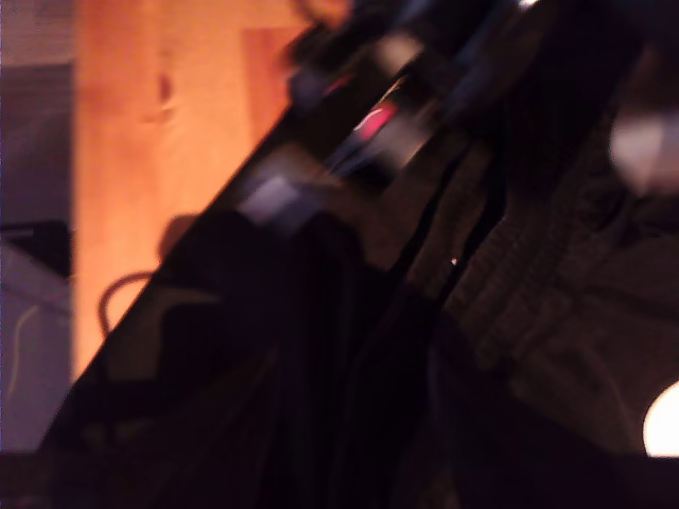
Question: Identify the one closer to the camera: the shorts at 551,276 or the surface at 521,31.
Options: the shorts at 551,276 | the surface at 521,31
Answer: the surface at 521,31

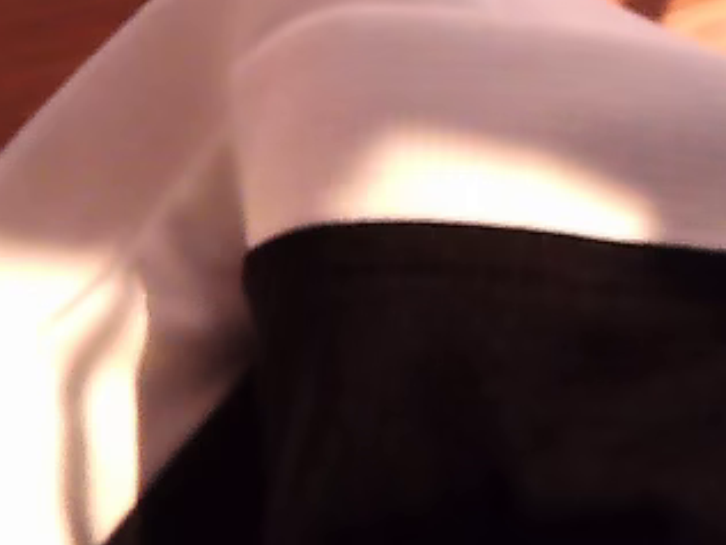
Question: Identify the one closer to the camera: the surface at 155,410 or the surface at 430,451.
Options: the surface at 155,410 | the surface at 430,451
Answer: the surface at 430,451

